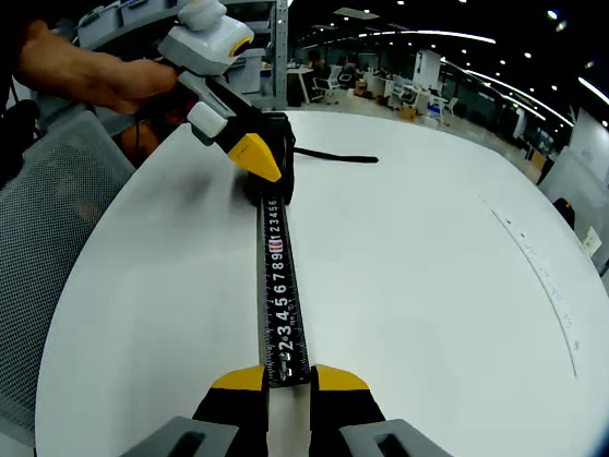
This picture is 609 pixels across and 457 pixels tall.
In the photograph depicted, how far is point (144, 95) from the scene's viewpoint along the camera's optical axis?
6.02 inches

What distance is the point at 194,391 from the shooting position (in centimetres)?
10.2

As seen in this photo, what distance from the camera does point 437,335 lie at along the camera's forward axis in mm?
141

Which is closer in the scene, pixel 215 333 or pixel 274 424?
pixel 274 424

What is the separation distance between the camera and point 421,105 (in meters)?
3.73

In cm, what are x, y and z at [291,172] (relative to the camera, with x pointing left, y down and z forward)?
(1.2, -5.5, 22.4)

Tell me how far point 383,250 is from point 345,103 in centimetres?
460.8

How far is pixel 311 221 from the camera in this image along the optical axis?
22.3 cm

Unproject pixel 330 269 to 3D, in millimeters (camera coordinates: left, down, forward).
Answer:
(-21, 33, 181)

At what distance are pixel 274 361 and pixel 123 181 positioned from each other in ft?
1.23

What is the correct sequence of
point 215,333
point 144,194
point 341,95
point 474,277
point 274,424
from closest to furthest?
1. point 274,424
2. point 215,333
3. point 474,277
4. point 144,194
5. point 341,95

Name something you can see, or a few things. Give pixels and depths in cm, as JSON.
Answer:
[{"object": "case", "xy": [279, 155], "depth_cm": 20.8}, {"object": "blade", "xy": [283, 291], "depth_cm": 14.3}]

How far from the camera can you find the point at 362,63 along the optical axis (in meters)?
4.42

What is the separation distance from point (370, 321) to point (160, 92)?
10.47 inches

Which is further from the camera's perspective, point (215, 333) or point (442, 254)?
point (442, 254)

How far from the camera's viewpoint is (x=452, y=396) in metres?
0.10

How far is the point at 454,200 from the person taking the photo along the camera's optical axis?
0.30 meters

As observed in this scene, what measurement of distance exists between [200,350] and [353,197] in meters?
0.22
